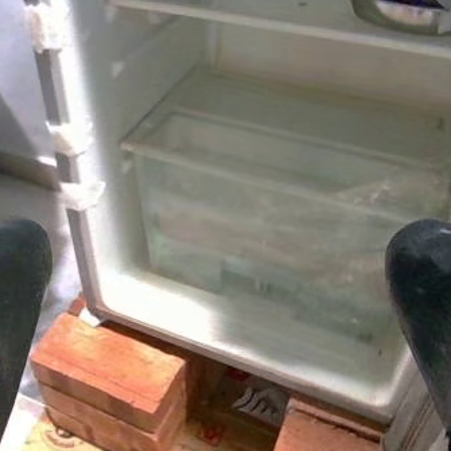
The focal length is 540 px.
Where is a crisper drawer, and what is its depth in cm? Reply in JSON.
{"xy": [272, 216], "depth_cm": 64.4}
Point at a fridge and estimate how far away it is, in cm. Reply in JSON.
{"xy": [252, 135], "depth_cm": 73.0}
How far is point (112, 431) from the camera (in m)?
0.784
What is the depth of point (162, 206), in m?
0.715
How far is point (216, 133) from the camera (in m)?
0.750
